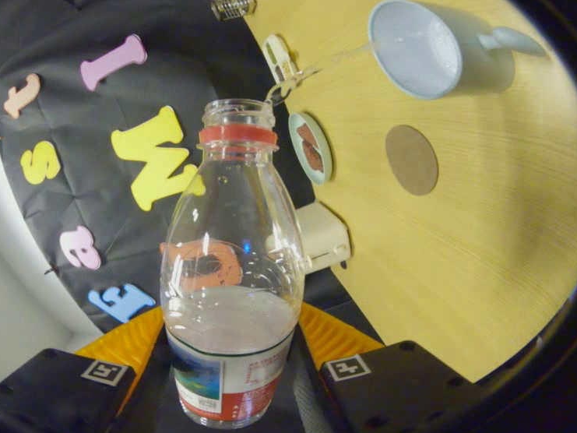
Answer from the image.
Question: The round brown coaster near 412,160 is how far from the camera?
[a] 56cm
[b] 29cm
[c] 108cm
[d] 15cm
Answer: b

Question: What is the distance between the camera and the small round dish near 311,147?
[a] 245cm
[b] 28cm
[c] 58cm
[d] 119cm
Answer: c

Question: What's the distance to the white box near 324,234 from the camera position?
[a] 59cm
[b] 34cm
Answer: a

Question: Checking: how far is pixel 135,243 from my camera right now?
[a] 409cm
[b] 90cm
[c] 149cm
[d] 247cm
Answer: b

